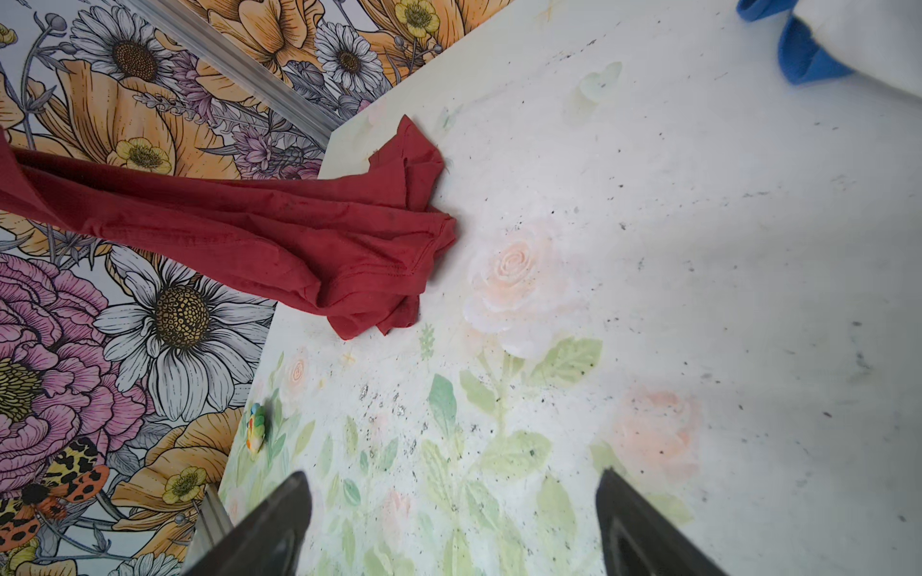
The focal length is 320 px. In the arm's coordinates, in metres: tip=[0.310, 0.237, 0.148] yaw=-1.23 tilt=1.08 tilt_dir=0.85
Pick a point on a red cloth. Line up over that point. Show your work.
Red cloth: pixel (331, 246)
Spot straight below the gripper: (607, 468)
Error right in the image: about -0.211 m
Error up in the image: about 0.193 m
Image right, in the arm's axes = (cos(yaw), sin(yaw)) = (cos(-1.23), sin(-1.23)) = (0.334, -0.942)
Image up, in the arm's axes = (-sin(yaw), cos(yaw)) = (0.942, 0.334)
Move = error right * image right + error up * image up = -0.211 * (0.334, -0.942) + 0.193 * (0.942, 0.334) = (0.111, 0.263) m
New position = tip + move = (0.310, 0.237) + (0.111, 0.263) = (0.421, 0.500) m
Length of the move = sqrt(0.111^2 + 0.263^2) = 0.285 m
Lined up already (within 0.02 m)? 0.285 >= 0.02, so no
